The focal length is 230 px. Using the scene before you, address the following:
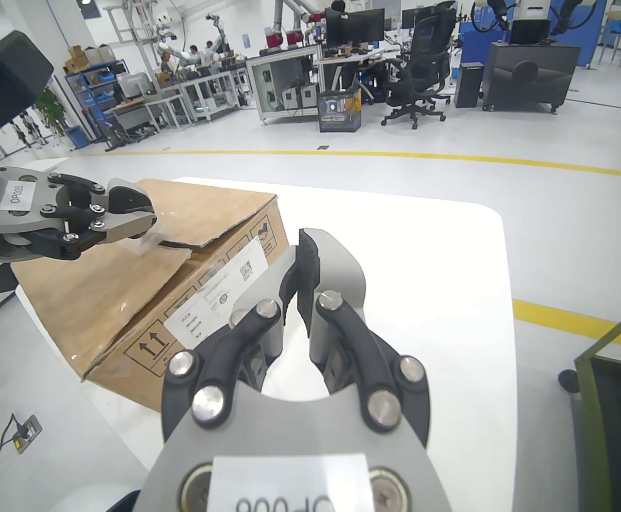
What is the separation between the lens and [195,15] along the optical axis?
4.77 m

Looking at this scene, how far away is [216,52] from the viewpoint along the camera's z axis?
14.974ft

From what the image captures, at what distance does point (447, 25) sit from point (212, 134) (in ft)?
11.22

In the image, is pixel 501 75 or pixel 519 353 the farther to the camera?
pixel 501 75

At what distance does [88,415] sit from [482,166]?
278.0 cm

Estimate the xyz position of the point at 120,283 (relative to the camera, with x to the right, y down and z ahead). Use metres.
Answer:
(-0.167, 0.029, 0.205)

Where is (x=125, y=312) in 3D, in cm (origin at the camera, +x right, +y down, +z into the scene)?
(-14.2, 4.9, 18.0)

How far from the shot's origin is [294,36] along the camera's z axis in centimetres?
327.7

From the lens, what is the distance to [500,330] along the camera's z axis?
0.893 ft

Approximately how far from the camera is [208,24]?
188.75 inches

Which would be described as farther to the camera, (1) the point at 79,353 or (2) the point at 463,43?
(2) the point at 463,43

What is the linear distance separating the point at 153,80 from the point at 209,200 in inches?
237.44

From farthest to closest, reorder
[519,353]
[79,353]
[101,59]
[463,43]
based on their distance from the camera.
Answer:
[101,59] → [463,43] → [519,353] → [79,353]

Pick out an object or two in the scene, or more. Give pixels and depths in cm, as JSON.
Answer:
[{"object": "white paper label", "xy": [213, 295], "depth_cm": 23.5}]

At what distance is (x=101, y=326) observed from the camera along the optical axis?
0.580 ft

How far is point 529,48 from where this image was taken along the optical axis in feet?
7.09

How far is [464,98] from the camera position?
281.8 centimetres

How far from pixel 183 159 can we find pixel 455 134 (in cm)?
326.1
